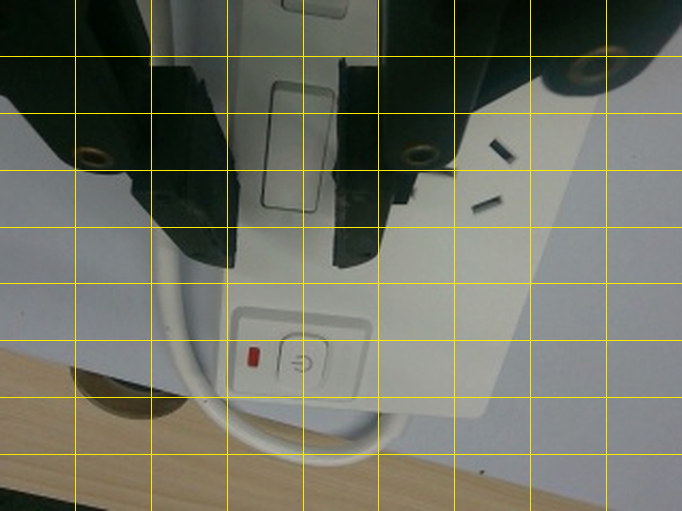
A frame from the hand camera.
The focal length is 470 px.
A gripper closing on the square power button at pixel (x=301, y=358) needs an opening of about 0.013 m.
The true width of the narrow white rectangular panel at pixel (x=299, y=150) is 0.013 m.
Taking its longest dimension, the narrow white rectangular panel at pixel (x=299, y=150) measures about 0.029 m.
